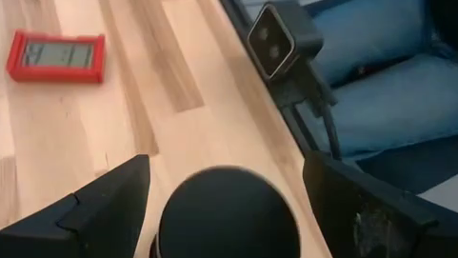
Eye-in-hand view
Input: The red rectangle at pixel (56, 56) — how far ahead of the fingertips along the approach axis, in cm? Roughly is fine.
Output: 12
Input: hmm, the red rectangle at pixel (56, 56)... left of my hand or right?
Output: left
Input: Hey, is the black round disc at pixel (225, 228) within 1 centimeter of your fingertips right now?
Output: no
